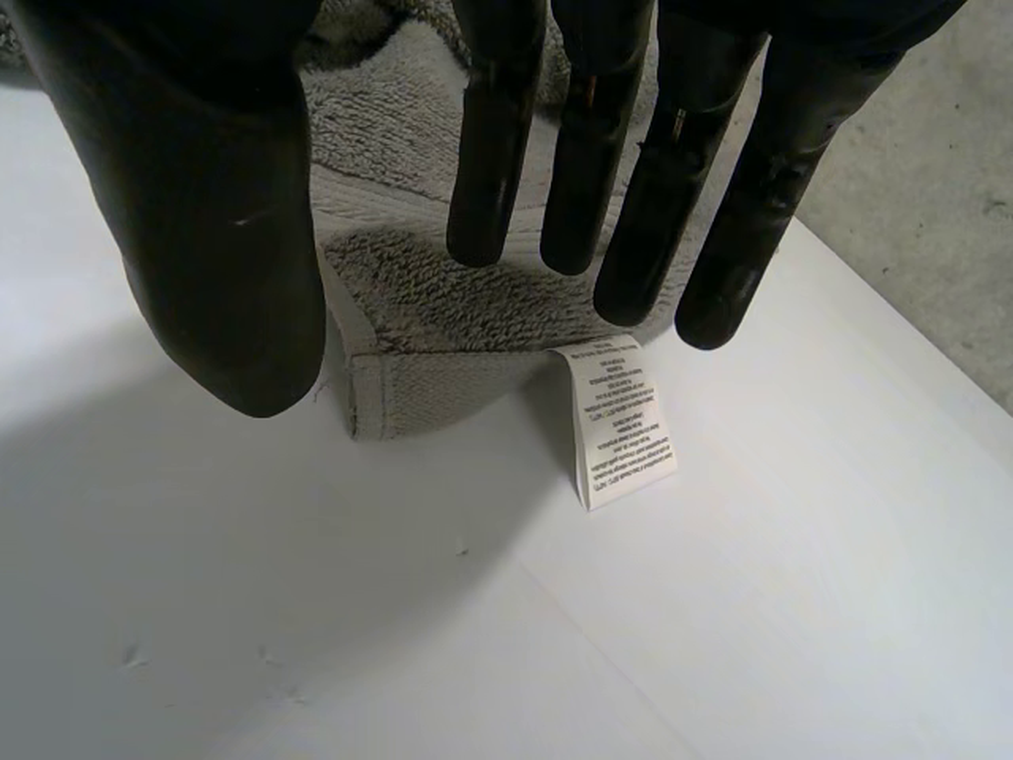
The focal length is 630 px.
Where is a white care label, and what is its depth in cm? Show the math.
Position in the image: (621, 425)
Edge pixels: (593, 341), (631, 491)
Apparent size = sqrt((631 - 593)^2 + (491 - 341)^2) = 155 px
Real size ≈ 4.4 cm
Depth = focal length * real size / apparent size = 630 * 4.4 / 155 = 17.9 cm
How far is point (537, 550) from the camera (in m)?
0.14
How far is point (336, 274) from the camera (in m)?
0.15
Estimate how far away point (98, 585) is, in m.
0.10
